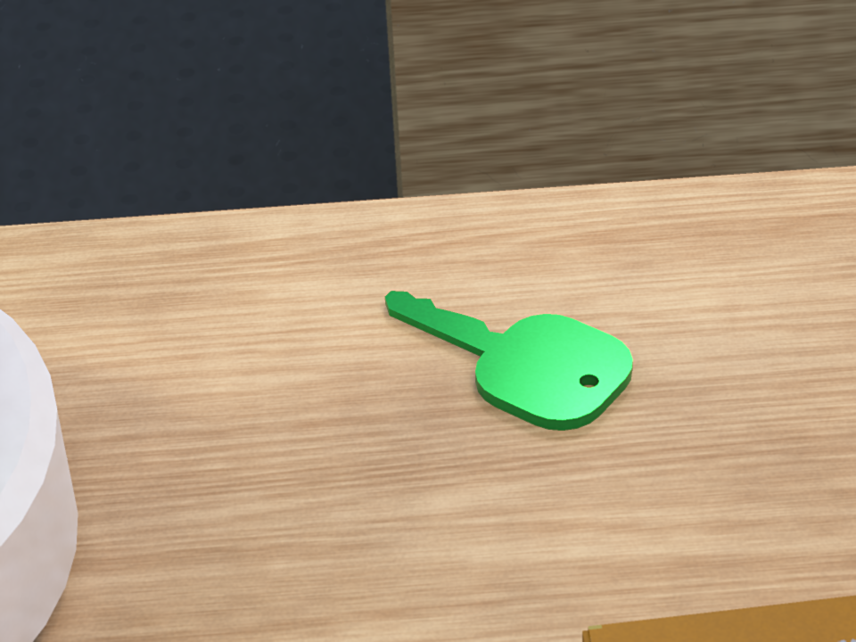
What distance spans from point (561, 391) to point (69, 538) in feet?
0.331

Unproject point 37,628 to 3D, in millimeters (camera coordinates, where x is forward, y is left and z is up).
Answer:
(418, 70, -55)

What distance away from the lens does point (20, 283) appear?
0.499 meters

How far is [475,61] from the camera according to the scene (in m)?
1.492

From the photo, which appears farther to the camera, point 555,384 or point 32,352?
point 555,384

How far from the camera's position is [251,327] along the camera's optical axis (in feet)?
1.591

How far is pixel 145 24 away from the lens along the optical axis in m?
2.169

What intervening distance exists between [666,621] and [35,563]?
110mm

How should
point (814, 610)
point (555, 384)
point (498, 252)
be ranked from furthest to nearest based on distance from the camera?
point (498, 252)
point (555, 384)
point (814, 610)

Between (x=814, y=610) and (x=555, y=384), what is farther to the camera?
(x=555, y=384)

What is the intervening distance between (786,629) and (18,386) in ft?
0.468

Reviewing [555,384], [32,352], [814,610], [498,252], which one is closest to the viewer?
[814,610]

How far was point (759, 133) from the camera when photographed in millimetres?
1543

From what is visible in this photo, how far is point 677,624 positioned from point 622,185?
0.141 m

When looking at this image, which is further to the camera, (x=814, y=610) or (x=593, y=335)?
(x=593, y=335)

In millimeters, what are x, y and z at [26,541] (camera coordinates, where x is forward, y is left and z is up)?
(406, 69, -38)

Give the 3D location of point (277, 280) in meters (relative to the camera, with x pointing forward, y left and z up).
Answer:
(0.496, 0.032, 0.009)

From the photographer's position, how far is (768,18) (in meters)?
1.484

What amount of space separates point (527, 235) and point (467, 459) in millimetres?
69

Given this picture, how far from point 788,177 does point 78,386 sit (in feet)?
0.530

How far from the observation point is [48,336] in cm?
48.6

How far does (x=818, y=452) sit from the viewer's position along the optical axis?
451 mm

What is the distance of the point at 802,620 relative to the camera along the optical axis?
40.1cm
